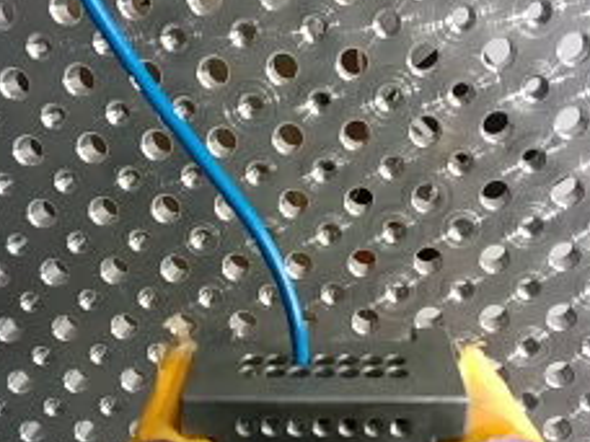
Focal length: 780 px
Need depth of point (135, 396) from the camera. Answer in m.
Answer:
Roughly 0.265 meters.
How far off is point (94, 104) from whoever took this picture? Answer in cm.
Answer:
Roughly 23.5 centimeters.
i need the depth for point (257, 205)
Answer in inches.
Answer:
Roughly 9.4 inches.
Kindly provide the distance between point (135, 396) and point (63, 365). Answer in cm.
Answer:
Roughly 2.7 centimeters.
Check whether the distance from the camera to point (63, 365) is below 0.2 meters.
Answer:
No.
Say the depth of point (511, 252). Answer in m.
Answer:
Roughly 0.234 meters.
